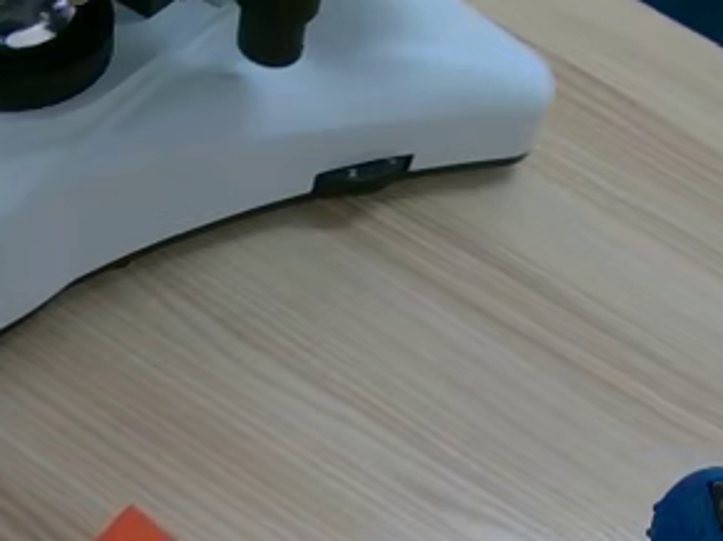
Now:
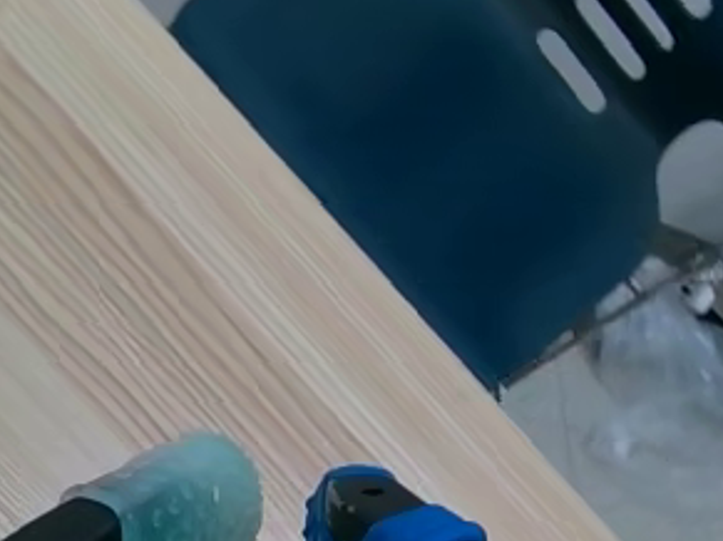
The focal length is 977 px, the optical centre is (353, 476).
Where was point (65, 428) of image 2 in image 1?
[664, 270]
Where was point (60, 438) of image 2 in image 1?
[664, 278]
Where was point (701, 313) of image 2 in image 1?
out of view
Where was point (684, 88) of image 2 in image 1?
out of view
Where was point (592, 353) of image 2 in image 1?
out of view
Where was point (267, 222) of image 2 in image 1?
out of view
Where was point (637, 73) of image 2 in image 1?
out of view
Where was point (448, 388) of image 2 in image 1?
out of view
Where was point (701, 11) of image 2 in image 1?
out of view
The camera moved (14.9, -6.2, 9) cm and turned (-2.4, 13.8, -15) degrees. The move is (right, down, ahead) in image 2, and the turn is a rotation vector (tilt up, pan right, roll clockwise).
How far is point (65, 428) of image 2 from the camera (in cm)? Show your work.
Match in image 1: (664, 270)
Lens distortion: small
Corrected for the turn = (664, 270) rotated by (2.4, -13.8, 15) degrees = (468, 293)
Shift in x = 468 - 65 = 403 px
Pixels from centre = 468 - 353 = 115 px
Depth = (focal length * move right - pixels from centre * move ahead) / shift = (977 * 14.9 - 115 * 9) / 403 = (14557.3 - 1035) / 403 = 13522.3 / 403 = 33.6 cm
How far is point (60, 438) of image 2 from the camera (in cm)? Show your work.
Match in image 1: (664, 278)
Lens distortion: small
Corrected for the turn = (664, 278) rotated by (2.4, -13.8, 15) degrees = (466, 300)
Shift in x = 466 - 60 = 406 px
Pixels from centre = 466 - 353 = 113 px
Depth = (focal length * move right - pixels from centre * move ahead) / shift = (977 * 14.9 - 113 * 9) / 406 = (14557.3 - 1017) / 406 = 13540.3 / 406 = 33.4 cm
